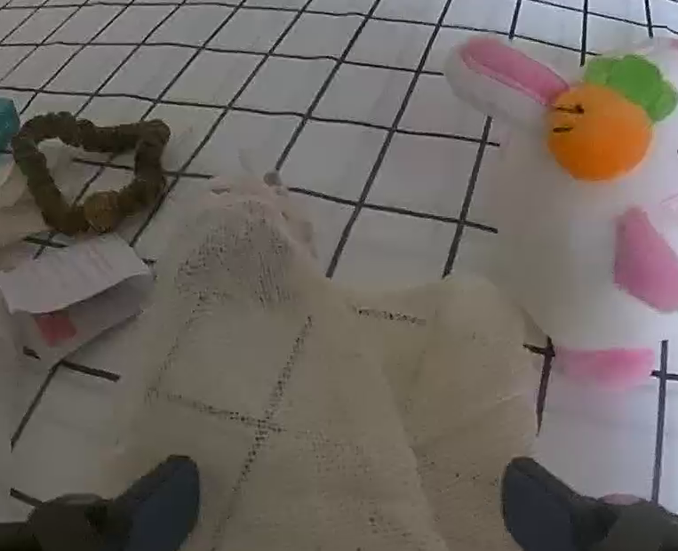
Q1. How far is the plush rabbit seen at (662, 205) from where the picture was taken?
a: 14.4 cm
b: 9.5 cm
c: 21.9 cm
A1. a: 14.4 cm

Q2. How much is the distance from the gauzy cream cloth seen at (315, 419) to the plush rabbit seen at (662, 205)?
a: 22.9 cm
b: 10.8 cm
A2. b: 10.8 cm

Q3. The gauzy cream cloth seen at (315, 419) and the spot at pixel (639, 217): which is further from the camera?
a: the gauzy cream cloth seen at (315, 419)
b: the spot at pixel (639, 217)
A3. a: the gauzy cream cloth seen at (315, 419)

Q4. The spot at pixel (619, 120) or the spot at pixel (94, 420), farther from camera?
a: the spot at pixel (94, 420)
b: the spot at pixel (619, 120)
A4. a: the spot at pixel (94, 420)

